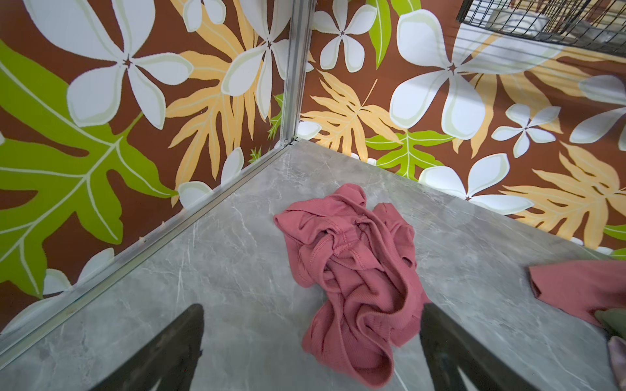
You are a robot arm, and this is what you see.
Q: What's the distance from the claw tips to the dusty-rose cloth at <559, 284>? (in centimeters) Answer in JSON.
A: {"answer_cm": 44}
